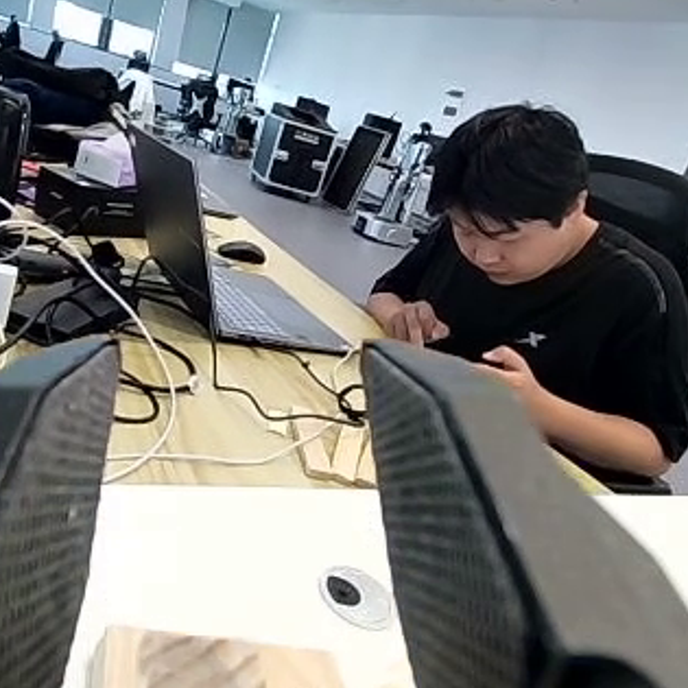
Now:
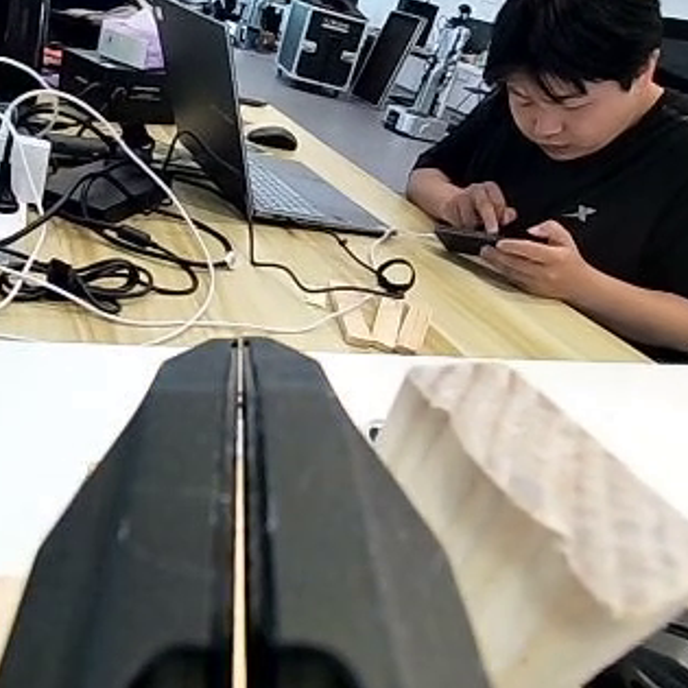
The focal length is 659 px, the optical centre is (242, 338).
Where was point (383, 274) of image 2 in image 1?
[345, 399]
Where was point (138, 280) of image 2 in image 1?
hidden
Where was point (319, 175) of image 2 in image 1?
[286, 291]
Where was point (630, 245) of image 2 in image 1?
[580, 371]
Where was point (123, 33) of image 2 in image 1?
[99, 154]
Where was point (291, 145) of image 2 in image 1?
[259, 259]
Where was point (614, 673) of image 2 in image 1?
out of view
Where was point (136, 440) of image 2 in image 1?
on the gripper
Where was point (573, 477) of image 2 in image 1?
moved
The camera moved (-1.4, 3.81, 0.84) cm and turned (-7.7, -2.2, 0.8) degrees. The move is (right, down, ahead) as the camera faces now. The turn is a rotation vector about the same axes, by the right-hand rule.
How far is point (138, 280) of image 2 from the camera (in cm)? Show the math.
Match in image 1: hidden, so can't triangulate
Depth ≈ 60.9 cm
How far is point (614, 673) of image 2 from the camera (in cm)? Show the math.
Match in image 1: out of view, so can't triangulate
Depth ≈ 14.2 cm
